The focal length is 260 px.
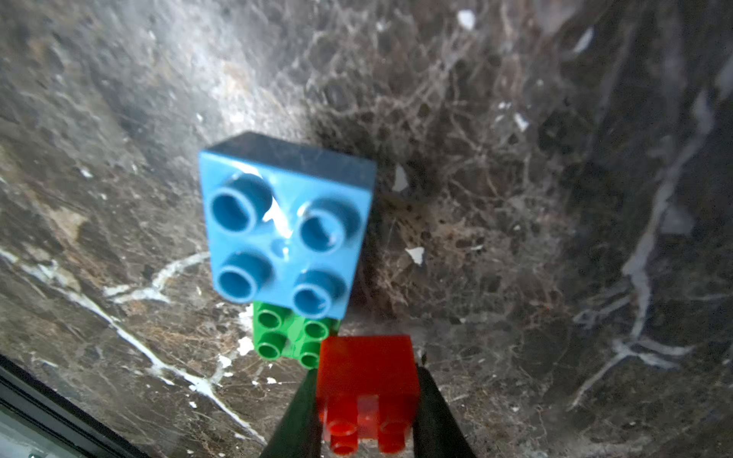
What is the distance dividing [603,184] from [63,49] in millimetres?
165

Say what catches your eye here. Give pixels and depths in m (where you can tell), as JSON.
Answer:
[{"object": "red brick", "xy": [367, 365], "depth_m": 0.082}, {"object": "blue brick", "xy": [285, 230]}, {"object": "green bar", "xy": [294, 337]}]

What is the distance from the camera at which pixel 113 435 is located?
7.96 inches

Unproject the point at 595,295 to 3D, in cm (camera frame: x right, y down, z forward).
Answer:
(9.1, 2.2, 10.0)

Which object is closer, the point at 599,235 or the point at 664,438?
the point at 599,235

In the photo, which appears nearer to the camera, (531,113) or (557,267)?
(531,113)

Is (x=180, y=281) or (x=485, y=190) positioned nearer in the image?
(x=485, y=190)

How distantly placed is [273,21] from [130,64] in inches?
1.77

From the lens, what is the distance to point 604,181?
0.079 m

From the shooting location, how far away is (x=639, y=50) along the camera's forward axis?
0.064 m

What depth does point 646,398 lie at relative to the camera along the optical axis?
0.128 metres

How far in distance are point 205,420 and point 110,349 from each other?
7.4cm

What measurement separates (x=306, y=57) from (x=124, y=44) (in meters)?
0.052

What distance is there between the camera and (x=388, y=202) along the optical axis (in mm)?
89

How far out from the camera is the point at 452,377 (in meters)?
0.132

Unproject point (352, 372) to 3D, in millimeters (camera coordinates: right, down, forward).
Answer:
(-3, 40, 80)

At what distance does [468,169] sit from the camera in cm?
8.1

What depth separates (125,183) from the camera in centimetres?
9.3
